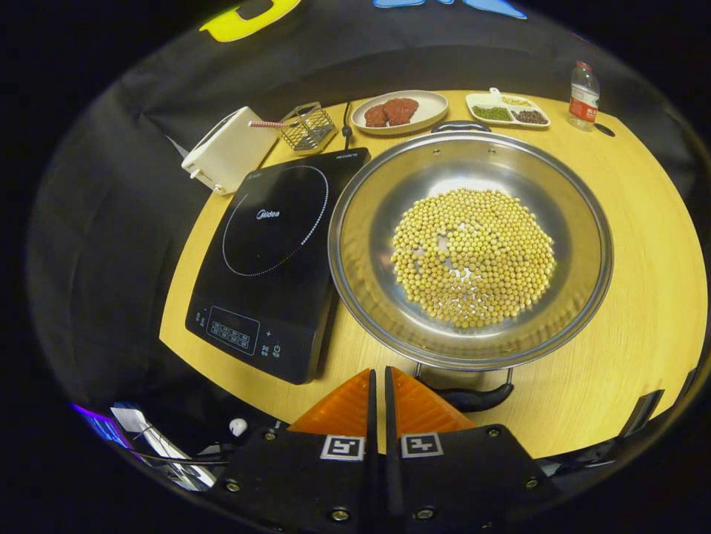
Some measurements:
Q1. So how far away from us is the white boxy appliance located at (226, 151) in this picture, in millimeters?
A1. 400 mm.

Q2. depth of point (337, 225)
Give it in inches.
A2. 9.1 in.

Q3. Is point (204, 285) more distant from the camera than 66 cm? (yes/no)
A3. No.

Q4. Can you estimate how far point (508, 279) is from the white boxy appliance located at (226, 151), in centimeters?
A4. 56.0 cm.

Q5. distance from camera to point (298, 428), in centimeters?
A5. 7.6 cm.

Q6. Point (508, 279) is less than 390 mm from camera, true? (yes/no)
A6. Yes.

